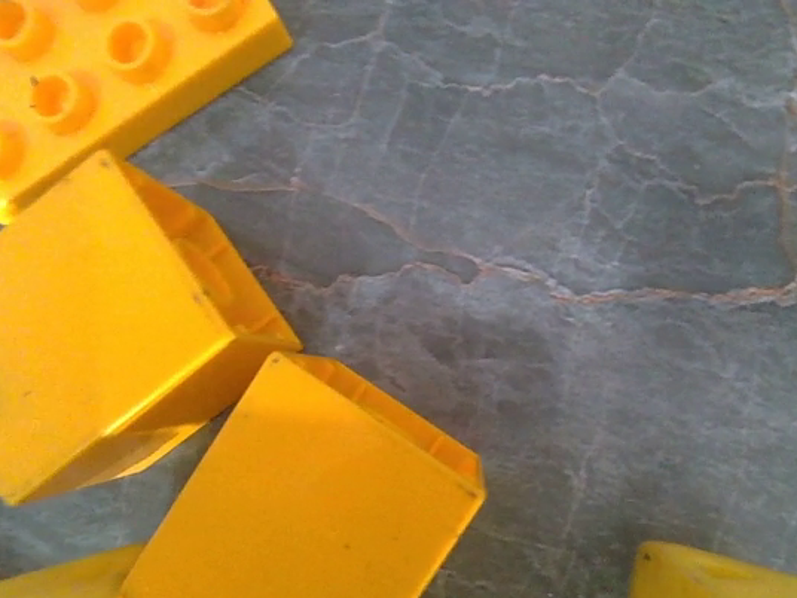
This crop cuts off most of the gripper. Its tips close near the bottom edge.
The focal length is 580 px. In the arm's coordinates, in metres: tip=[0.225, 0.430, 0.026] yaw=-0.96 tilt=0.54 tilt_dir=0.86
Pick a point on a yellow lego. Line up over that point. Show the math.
Yellow lego: pixel (327, 502)
Spot straight below the gripper: (406, 570)
Error right in the picture ≈ -0.005 m
Error up in the picture ≈ 0.015 m
Picture right, in the arm's axes = (cos(yaw), sin(yaw)) = (cos(-0.96), sin(-0.96)) = (0.574, -0.819)
Picture up, in the arm's axes = (-sin(yaw), cos(yaw)) = (0.819, 0.574)
Move = error right × picture right + error up × picture up = -0.005 × (0.574, -0.819) + 0.015 × (0.819, 0.574) = (0.009, 0.013) m
New position = tip + move = (0.225, 0.430) + (0.009, 0.013) = (0.234, 0.443) m
Length of the move = √(0.009² + 0.013²) = 0.016 m
Lined up before moving (within 0.02 m)? 0.016 < 0.02, so yes
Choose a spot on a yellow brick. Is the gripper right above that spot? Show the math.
Yellow brick: pixel (109, 323)
Spot straight below the gripper: (406, 570)
Error right in the picture ≈ -0.035 m
Error up in the picture ≈ 0.038 m
Picture right, in the arm's axes = (cos(yaw), sin(yaw)) = (cos(-0.96), sin(-0.96)) = (0.574, -0.819)
Picture up, in the arm's axes = (-sin(yaw), cos(yaw)) = (0.819, 0.574)
Move = error right × picture right + error up × picture up = -0.035 × (0.574, -0.819) + 0.038 × (0.819, 0.574) = (0.011, 0.050) m
New position = tip + move = (0.225, 0.430) + (0.011, 0.050) = (0.236, 0.480) m
Length of the move = √(0.011² + 0.050²) = 0.051 m
Lined up (within 0.02 m)? 0.051 ≥ 0.02, so no
